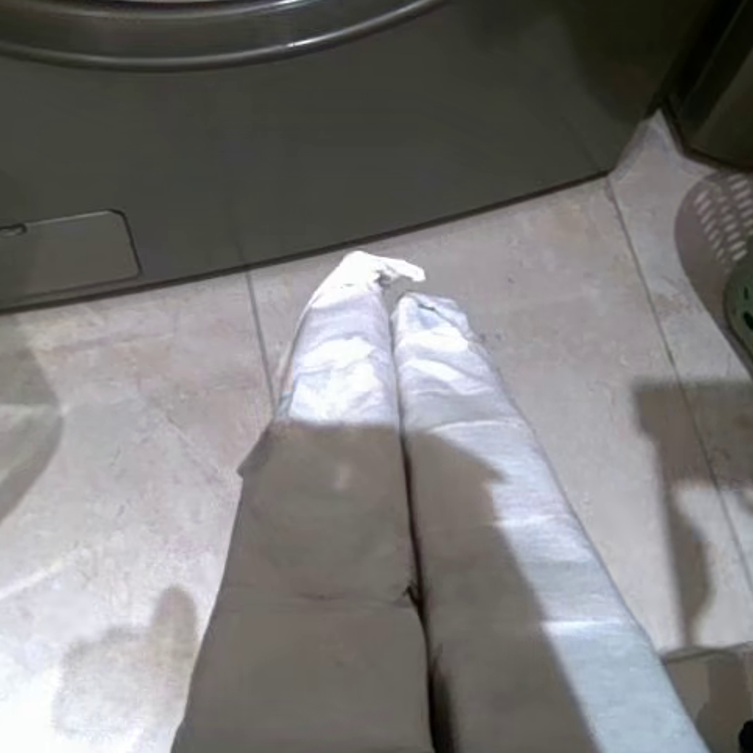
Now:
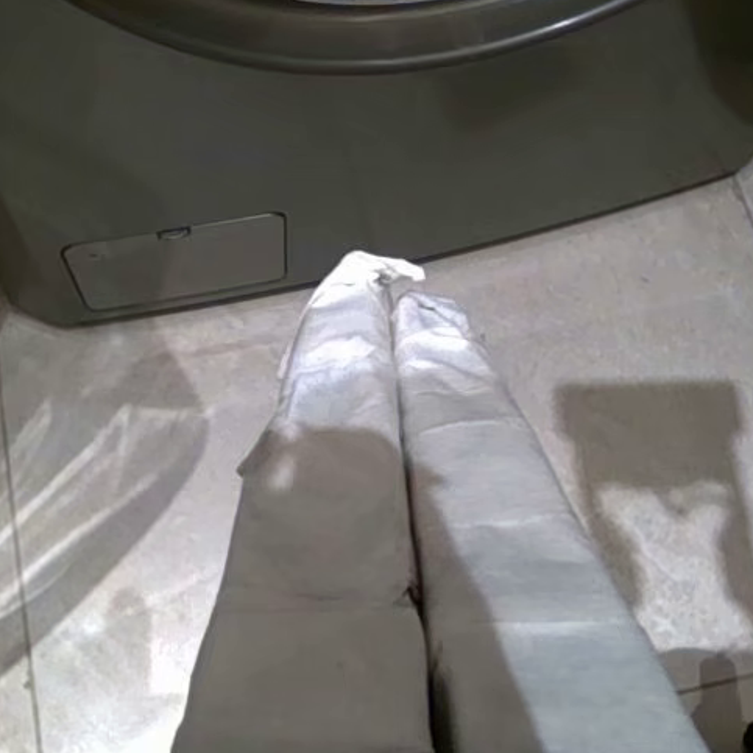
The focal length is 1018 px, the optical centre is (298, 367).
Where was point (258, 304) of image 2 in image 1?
[119, 302]
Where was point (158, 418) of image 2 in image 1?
[13, 415]
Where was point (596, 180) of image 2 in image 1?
[452, 179]
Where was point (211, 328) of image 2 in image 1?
[72, 325]
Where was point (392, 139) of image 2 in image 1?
[219, 137]
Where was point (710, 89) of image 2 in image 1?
[551, 89]
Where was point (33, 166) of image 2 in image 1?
out of view
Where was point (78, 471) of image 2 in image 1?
out of view
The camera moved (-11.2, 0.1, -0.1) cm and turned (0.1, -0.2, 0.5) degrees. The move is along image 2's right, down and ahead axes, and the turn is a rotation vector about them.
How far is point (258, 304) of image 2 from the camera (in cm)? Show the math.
Match in image 1: (119, 302)
Lens distortion: small
Without the rotation = (119, 302) rotated by (-0.1, 0.2, -0.5) degrees = (122, 305)
Shift in x = 122 - 258 = -136 px
Pixels from centre = 122 - 298 = -176 px
Depth = (focal length * move right - pixels from centre * move ahead) / shift = (1018 * (-11.2) - (-176) * (-0.1)) / (-136) = (-11401.6 - 17.6) / (-136) = -11419.2 / (-136) = 84.0 cm
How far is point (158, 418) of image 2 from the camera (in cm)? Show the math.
Match in image 1: (13, 415)
Lens distortion: small
Without the rotation = (13, 415) rotated by (-0.1, 0.2, -0.5) degrees = (17, 419)
Shift in x = 17 - 158 = -141 px
Pixels from centre = 17 - 298 = -281 px
Depth = (focal length * move right - pixels from centre * move ahead) / shift = (1018 * (-11.2) - (-281) * (-0.1)) / (-141) = (-11401.6 - 28.1) / (-141) = -11429.7 / (-141) = 81.1 cm
